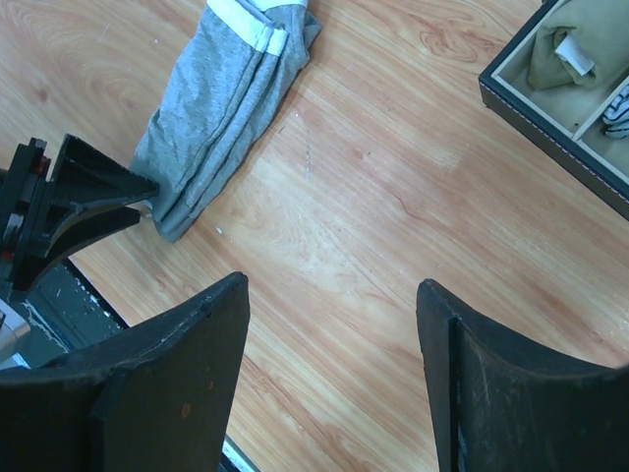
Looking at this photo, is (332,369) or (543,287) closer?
(543,287)

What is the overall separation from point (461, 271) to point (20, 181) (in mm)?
308

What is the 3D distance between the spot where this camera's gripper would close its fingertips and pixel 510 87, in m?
0.170

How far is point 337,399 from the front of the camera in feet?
1.079

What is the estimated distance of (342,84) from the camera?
32.8cm

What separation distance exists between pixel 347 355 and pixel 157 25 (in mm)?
350

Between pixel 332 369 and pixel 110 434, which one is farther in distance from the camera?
pixel 332 369

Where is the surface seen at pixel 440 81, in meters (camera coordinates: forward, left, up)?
(0.296, -0.091, 0.111)

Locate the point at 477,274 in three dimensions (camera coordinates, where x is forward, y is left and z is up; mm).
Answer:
(285, -113, -27)

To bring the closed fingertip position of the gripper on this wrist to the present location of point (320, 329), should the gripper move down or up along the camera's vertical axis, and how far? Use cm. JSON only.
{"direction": "down", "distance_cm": 5.7}

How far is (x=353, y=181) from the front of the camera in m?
0.324

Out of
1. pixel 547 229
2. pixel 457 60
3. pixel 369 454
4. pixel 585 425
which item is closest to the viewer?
pixel 585 425

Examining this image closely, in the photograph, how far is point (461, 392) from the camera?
86 mm

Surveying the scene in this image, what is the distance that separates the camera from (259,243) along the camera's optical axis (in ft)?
1.180

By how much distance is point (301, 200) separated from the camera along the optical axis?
343 mm

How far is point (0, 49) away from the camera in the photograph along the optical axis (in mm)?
509

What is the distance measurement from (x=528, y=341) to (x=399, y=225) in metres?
0.228

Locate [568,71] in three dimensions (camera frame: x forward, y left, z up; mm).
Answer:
(231, -148, 96)

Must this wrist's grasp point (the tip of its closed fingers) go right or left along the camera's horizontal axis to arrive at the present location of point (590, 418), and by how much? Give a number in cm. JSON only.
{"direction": "right", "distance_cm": 2.5}

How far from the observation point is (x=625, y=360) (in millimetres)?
246

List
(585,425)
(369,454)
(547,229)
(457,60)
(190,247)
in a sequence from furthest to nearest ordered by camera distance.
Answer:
(190,247) > (369,454) > (457,60) > (547,229) > (585,425)

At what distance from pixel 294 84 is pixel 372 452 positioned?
296mm

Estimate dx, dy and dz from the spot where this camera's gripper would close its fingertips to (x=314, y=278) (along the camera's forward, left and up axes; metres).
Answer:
(0.188, 0.005, -0.017)

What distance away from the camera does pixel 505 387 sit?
6.1 centimetres

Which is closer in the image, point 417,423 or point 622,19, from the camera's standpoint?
point 622,19

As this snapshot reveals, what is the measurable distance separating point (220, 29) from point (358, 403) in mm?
314

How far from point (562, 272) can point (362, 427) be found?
18.4 cm
